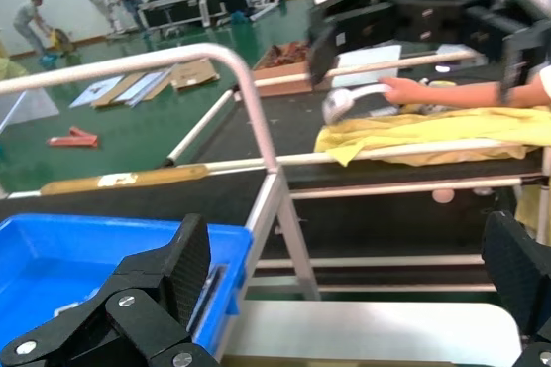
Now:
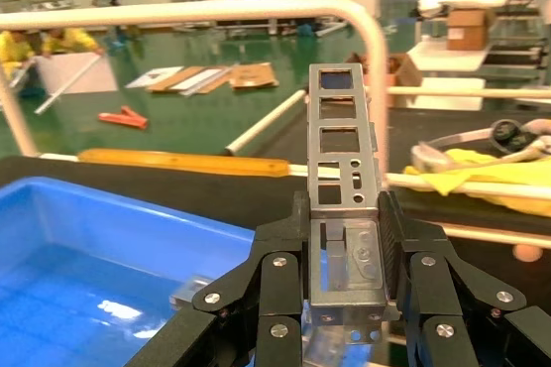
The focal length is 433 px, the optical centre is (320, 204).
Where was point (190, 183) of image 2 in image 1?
[133, 195]
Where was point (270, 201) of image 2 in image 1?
[194, 198]
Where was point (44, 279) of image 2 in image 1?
[40, 280]
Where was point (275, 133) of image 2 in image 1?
[211, 134]
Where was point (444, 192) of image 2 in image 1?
[344, 163]
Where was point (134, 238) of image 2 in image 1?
[93, 242]
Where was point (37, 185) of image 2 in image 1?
[19, 220]
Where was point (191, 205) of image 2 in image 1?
[136, 213]
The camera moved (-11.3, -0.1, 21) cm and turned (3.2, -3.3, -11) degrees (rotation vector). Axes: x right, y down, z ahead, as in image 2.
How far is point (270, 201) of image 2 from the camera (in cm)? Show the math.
Match in image 1: (194, 198)
Lens distortion: small
Corrected for the turn = (194, 198) rotated by (-3.2, 3.3, 11) degrees = (222, 201)
Disparity in x = 222 - 270 = -48 px
Pixels from centre = 222 - 320 = -98 px
Depth = (focal length * move right - pixels from centre * move ahead) / disparity = (433 * (-11.3) - (-98) * 21) / (-48) = (-4892.9 - (-2058)) / (-48) = -2834.9 / (-48) = 59.1 cm
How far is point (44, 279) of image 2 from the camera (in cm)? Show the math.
Match in image 1: (40, 280)
Lens distortion: small
Corrected for the turn = (40, 280) rotated by (-3.2, 3.3, 11) degrees = (61, 251)
Disparity in y = 251 - 279 = -28 px
Pixels from centre = 251 - 204 = 47 px
Depth = (focal length * move down - pixels from centre * move ahead) / disparity = (433 * (-0.1) - 47 * 21) / (-28) = (-43.3 - 987) / (-28) = -1030.3 / (-28) = 36.8 cm
